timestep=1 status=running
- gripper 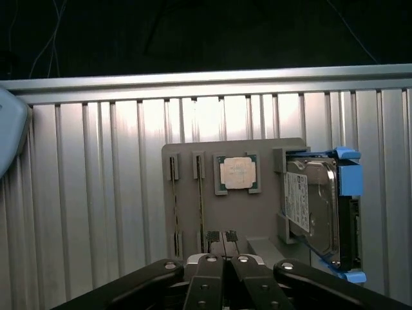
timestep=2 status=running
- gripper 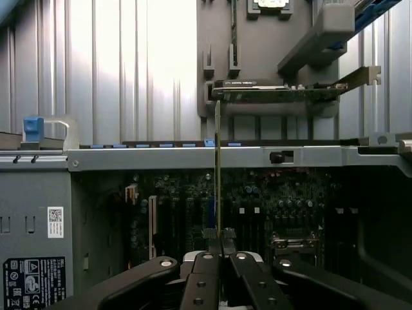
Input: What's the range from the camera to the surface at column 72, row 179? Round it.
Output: 21 centimetres
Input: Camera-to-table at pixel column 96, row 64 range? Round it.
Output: 37 centimetres
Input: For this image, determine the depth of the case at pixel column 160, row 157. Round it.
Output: 20 centimetres
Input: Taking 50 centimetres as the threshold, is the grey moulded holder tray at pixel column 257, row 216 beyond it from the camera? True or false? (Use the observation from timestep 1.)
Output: False
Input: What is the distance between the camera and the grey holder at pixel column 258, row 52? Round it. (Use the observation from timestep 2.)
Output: 36 centimetres
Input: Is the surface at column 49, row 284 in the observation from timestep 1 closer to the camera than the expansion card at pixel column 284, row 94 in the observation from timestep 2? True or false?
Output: False
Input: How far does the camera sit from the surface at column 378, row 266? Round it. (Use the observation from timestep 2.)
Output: 32 centimetres
